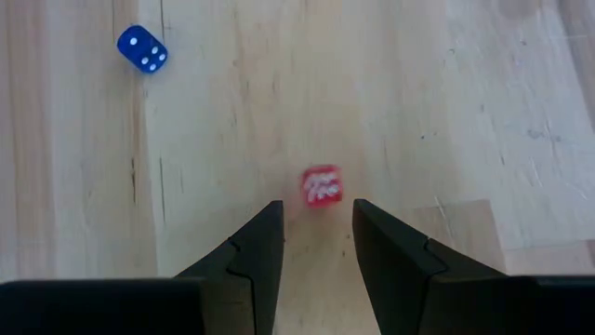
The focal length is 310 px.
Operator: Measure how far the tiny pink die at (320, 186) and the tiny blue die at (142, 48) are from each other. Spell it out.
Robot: Four inches.
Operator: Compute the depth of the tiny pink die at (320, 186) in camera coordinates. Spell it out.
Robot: Five inches.
